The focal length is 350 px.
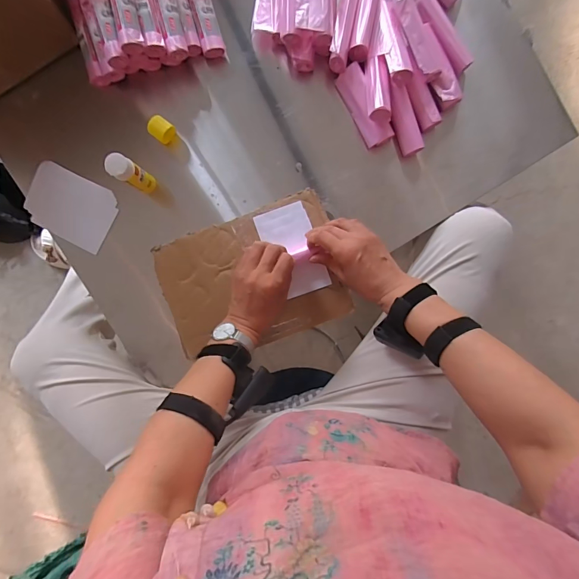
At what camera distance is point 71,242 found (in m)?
0.548

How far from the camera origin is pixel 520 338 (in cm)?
114.3

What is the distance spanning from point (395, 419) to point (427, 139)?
44.7cm

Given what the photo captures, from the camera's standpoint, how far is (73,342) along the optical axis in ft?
1.908

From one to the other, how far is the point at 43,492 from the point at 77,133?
108.4 centimetres

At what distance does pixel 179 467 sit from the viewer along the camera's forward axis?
0.337m

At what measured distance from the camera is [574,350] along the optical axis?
45.75 inches

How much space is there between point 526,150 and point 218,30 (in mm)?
526

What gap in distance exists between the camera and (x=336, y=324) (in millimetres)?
1101

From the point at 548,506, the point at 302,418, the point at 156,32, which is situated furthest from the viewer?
the point at 156,32

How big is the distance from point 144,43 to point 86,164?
0.652ft

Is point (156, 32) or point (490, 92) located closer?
point (156, 32)

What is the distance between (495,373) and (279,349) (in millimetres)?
780

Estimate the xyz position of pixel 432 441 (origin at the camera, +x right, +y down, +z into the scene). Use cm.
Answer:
(19.2, 20.4, 47.4)

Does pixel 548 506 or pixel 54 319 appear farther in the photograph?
pixel 54 319

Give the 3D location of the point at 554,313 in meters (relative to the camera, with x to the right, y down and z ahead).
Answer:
(0.842, 0.075, 1.127)

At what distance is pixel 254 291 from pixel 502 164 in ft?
1.548

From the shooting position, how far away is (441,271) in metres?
0.536

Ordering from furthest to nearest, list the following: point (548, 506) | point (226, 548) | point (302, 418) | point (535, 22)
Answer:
point (535, 22) > point (302, 418) > point (548, 506) > point (226, 548)

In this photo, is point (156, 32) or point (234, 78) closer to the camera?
point (156, 32)

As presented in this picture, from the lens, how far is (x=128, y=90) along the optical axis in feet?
1.850

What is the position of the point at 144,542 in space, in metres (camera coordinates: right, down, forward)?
(-0.110, 0.192, 0.268)

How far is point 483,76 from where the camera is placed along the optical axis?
0.578 meters
